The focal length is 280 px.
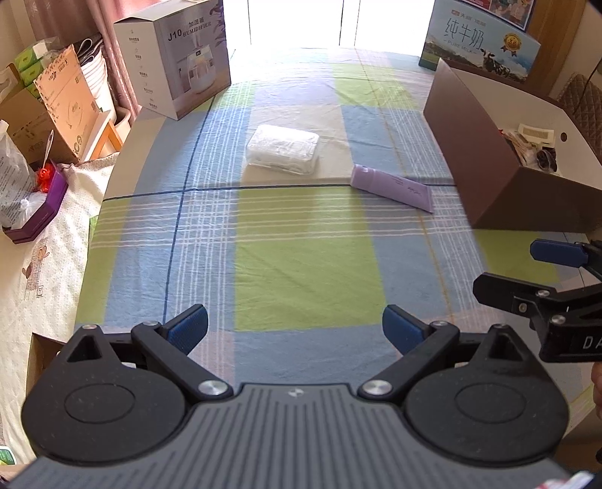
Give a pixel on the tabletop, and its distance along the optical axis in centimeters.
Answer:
[301, 271], 28.2 centimeters

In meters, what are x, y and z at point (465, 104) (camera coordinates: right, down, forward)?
(0.227, -0.181, 0.292)

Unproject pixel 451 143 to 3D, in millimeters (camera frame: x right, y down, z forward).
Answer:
(228, -140, 348)

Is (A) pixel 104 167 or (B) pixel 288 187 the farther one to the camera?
(A) pixel 104 167

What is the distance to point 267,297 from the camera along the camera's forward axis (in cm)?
26.7

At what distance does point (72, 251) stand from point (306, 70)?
29.17 inches

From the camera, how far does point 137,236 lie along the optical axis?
0.30 m

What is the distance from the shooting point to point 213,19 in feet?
1.06

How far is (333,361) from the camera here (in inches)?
9.22

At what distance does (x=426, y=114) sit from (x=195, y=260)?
1.423ft

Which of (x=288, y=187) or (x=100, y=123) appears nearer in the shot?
(x=288, y=187)

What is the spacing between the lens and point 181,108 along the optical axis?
1.290 ft

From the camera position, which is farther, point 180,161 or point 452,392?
point 180,161

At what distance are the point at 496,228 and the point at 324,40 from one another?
5.401ft

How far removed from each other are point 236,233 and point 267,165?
98 millimetres

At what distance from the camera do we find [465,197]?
0.32 meters

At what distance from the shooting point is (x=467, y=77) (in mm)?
346

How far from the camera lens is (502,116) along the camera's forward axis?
15.72 inches
